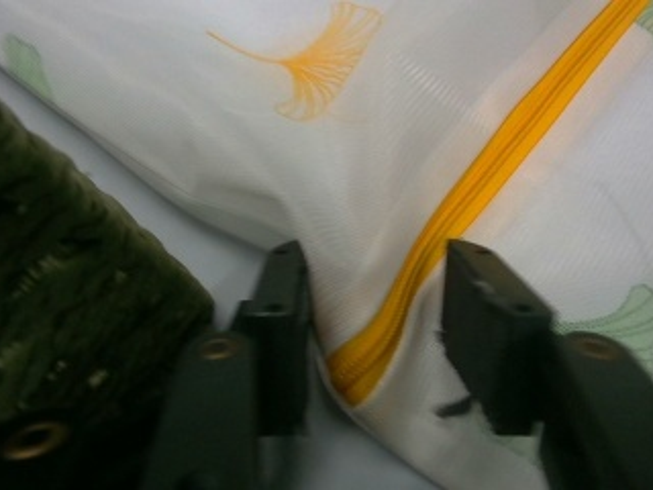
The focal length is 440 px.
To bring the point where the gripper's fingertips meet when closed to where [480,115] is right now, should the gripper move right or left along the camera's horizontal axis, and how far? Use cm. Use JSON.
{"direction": "right", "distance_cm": 3.0}

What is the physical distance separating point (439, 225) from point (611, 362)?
5.1cm

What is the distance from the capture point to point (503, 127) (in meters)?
0.122

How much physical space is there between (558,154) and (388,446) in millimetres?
90

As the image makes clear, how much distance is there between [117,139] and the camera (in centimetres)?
13.2

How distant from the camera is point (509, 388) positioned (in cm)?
6.9

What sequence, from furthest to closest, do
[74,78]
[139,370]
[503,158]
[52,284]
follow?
[74,78] > [503,158] > [139,370] > [52,284]

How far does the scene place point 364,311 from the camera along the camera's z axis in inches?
3.84

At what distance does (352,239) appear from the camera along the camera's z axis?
10.4cm

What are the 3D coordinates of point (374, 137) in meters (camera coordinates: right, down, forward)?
(0.013, -0.030, 0.122)

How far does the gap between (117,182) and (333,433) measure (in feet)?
0.295

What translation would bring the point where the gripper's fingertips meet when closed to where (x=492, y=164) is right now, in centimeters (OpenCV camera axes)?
(3.0, -2.9, 0.3)

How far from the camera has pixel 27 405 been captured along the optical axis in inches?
2.93

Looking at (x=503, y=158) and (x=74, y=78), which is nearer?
(x=503, y=158)

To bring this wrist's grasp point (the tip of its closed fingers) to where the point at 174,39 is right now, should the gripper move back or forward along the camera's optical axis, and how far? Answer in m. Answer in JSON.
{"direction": "forward", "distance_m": 0.042}

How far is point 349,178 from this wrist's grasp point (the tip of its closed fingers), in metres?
0.026

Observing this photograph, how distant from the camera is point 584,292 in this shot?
99 mm

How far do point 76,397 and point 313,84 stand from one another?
10.4 cm

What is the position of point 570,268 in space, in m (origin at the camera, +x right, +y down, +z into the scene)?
(0.058, 0.006, 0.102)

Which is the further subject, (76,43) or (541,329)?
(76,43)

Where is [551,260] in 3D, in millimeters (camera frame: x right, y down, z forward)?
(54, 4, 104)

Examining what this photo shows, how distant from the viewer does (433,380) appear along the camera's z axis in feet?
0.303

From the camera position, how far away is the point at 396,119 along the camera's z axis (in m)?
0.124

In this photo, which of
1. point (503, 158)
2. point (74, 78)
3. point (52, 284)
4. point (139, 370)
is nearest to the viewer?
point (52, 284)

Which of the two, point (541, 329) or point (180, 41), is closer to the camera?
point (541, 329)

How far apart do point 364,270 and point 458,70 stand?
7.4 centimetres

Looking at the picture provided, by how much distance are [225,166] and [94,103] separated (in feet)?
0.188
